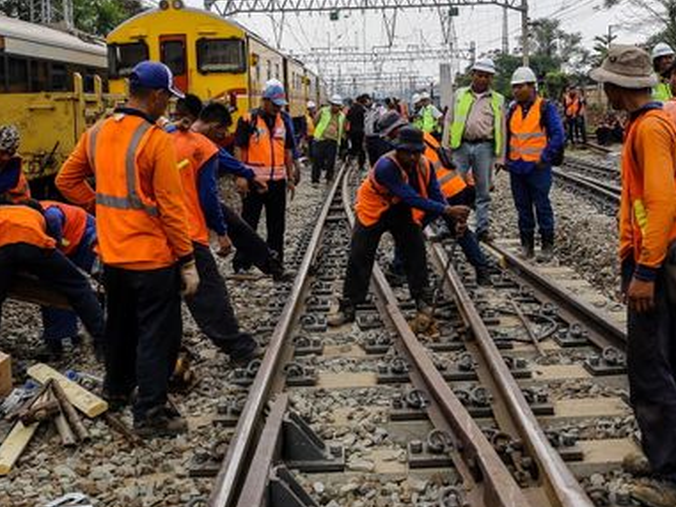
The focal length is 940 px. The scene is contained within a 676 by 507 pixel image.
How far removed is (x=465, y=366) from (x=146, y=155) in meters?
2.13

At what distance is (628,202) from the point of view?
3726mm

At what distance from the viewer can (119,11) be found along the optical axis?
46.3m

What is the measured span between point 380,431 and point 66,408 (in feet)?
5.24

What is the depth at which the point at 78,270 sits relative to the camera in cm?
609

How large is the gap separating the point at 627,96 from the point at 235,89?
44.5ft

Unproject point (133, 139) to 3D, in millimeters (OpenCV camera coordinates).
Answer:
(-985, -556, 4602)

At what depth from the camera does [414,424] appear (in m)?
4.58

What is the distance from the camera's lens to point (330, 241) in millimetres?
10874

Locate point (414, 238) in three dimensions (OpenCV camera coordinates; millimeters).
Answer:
(569, -113, 6956)

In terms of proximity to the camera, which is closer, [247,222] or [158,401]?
[158,401]

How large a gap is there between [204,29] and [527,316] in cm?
1187

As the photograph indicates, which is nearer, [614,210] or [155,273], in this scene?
[155,273]

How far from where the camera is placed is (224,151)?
832 cm

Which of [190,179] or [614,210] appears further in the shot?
[614,210]

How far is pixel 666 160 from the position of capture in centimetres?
348

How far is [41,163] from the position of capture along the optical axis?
34.9 ft

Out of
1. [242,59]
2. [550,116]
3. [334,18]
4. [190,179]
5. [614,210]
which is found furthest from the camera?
[334,18]

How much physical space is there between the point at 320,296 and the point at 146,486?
3750mm

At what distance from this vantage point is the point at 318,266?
9166mm

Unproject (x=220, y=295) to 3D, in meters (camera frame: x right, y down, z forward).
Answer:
(-0.73, 0.26, 5.93)

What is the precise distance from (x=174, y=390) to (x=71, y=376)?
2.32ft

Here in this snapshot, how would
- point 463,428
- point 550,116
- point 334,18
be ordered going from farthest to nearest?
1. point 334,18
2. point 550,116
3. point 463,428
